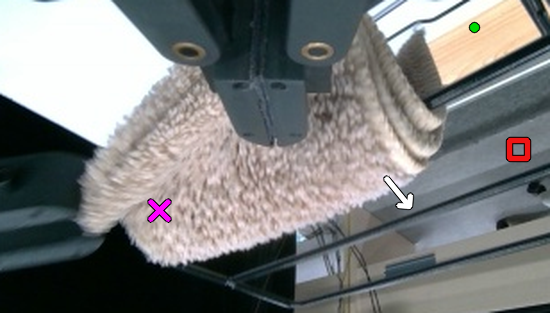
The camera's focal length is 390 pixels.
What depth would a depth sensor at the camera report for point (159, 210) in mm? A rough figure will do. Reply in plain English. Close to 152 millimetres.
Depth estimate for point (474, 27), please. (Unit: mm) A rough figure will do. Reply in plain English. Looks like 380 millimetres.
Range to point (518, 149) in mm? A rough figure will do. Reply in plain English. About 1366 millimetres.
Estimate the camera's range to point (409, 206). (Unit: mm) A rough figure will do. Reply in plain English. Its depth is about 1761 millimetres.
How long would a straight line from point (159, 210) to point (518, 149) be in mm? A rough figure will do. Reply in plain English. It's about 1547 millimetres.
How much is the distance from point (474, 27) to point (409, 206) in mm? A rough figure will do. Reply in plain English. That's roughly 1489 millimetres.
